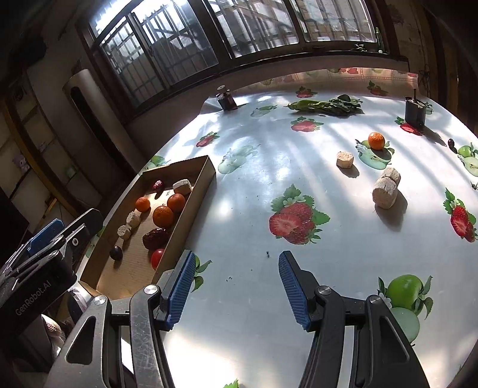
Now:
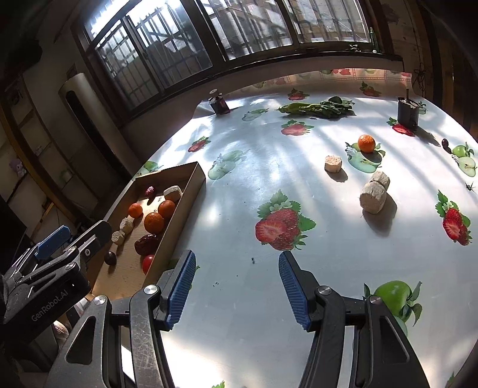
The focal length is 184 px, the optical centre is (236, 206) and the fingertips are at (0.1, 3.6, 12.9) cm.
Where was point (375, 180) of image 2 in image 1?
[386, 175]
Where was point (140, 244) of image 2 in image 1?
[148, 238]
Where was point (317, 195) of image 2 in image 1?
[330, 190]
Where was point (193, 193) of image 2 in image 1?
[204, 187]
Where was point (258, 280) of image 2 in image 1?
[273, 274]
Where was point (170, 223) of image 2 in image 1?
[180, 217]
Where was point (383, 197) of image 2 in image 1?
[394, 192]
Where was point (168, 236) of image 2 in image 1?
[179, 230]
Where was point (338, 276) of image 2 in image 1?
[352, 270]
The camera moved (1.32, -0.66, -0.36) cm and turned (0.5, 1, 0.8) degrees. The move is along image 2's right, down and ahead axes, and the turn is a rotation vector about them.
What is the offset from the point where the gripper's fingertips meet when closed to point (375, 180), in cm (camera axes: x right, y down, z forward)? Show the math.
In image 1: (386, 175)
Lens distortion: too large to triangulate
Depth ~ 17.5 cm
Right of the camera ~ 17.0 cm
Down from the camera ~ -3.2 cm
Offset = (right, down, depth) - fingertips = (17.0, -3.2, 17.5) - (0.1, 3.6, 12.9) = (16.9, -6.8, 4.6) cm
Would the fingertips close on that exact spot? no
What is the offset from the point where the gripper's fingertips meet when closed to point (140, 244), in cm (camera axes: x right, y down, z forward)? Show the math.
In image 1: (148, 238)
Lens distortion: too large to triangulate
Depth ~ 25.2 cm
Right of the camera ~ -14.9 cm
Down from the camera ~ 6.0 cm
Offset = (right, down, depth) - fingertips = (-14.9, 6.0, 25.2) - (0.1, 3.6, 12.9) = (-15.0, 2.4, 12.3) cm
Would the fingertips close on that exact spot? no
